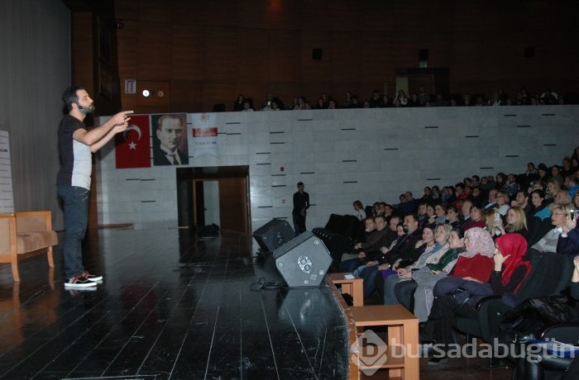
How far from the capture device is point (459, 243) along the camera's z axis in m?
4.68

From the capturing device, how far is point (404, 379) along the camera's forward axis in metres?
3.16

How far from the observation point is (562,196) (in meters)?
5.39

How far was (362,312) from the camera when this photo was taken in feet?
11.3

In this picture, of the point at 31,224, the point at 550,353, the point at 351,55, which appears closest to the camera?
the point at 550,353

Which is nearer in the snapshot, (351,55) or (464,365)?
(464,365)

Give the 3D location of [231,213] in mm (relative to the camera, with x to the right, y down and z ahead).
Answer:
(-1782, 720, 15992)

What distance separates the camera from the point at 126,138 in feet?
42.7

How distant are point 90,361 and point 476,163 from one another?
12.3 metres

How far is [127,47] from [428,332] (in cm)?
1244

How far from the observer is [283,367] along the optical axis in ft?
7.40

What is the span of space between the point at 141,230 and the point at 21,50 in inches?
174

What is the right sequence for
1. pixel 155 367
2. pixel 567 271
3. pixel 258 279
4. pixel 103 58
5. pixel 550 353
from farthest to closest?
pixel 103 58
pixel 258 279
pixel 567 271
pixel 550 353
pixel 155 367

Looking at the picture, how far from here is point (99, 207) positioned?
12867 mm

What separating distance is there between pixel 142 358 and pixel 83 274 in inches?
75.9

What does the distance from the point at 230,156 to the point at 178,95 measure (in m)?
2.76

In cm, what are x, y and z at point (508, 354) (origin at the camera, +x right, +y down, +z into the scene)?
(138, 104, 331)

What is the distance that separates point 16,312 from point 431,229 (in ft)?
12.3

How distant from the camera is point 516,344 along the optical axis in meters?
3.06

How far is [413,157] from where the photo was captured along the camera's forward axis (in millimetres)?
13258

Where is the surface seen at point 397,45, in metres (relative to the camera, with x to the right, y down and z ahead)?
(3.13, -4.21, 15.20)

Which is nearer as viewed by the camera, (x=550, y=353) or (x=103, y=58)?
(x=550, y=353)
